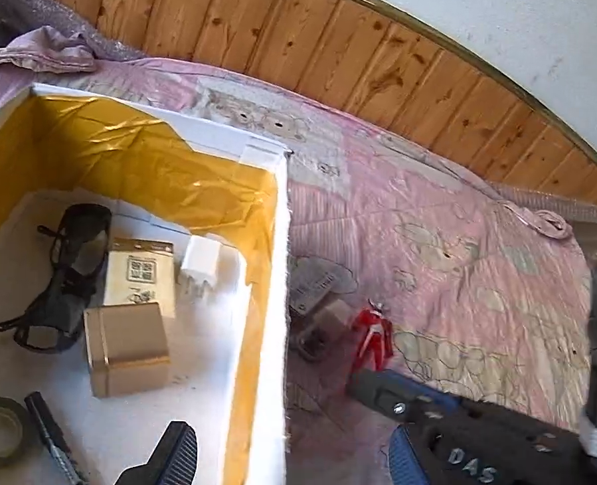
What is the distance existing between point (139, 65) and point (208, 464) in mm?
612

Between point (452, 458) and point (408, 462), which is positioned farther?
point (452, 458)

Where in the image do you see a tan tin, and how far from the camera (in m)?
(126, 349), 0.226 m

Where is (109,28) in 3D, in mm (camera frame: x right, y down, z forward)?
(-312, -384, 577)

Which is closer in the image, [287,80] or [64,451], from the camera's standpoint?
[64,451]

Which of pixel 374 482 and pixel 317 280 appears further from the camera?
pixel 317 280

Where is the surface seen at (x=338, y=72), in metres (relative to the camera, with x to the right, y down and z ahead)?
(0.067, -0.296, 0.659)

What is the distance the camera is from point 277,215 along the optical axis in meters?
0.265

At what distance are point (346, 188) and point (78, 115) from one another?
1.179ft

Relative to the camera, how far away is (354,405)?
12.47 inches

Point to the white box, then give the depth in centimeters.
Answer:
(272, 339), 19.4 centimeters

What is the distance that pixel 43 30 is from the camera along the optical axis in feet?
1.625

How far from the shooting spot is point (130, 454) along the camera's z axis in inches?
8.67

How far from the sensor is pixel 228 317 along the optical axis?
328 millimetres

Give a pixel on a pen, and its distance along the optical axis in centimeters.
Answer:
(56,445), 19.3 centimeters

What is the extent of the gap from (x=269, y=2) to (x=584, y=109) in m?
0.630

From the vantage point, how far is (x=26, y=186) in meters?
0.316

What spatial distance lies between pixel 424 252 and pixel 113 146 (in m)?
0.396

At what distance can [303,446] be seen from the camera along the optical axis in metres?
0.274

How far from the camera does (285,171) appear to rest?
0.960 ft
